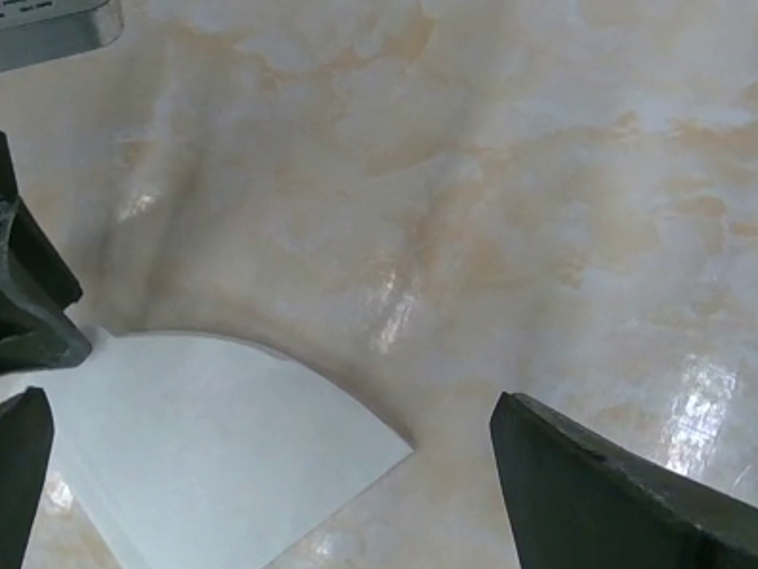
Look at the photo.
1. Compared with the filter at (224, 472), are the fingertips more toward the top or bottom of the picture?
top
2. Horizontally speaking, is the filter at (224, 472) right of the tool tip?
no
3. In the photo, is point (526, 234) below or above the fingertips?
above
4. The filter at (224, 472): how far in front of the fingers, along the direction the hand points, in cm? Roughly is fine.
5 cm
